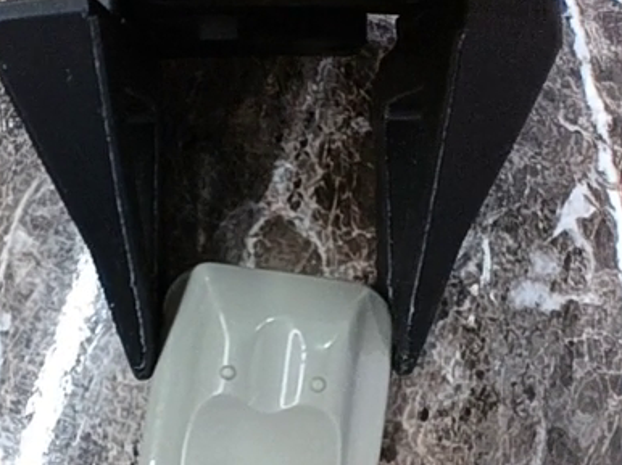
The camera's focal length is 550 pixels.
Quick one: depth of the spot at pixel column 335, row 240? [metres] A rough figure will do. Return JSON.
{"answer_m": 0.13}
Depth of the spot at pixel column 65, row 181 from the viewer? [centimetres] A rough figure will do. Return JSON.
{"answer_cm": 9}
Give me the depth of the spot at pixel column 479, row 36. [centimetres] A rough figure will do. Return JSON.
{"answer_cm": 8}
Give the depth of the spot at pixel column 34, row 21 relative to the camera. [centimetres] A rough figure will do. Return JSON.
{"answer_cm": 7}
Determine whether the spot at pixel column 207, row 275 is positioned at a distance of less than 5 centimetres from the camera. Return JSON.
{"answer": false}
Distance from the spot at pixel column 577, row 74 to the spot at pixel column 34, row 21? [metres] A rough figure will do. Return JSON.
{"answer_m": 0.15}
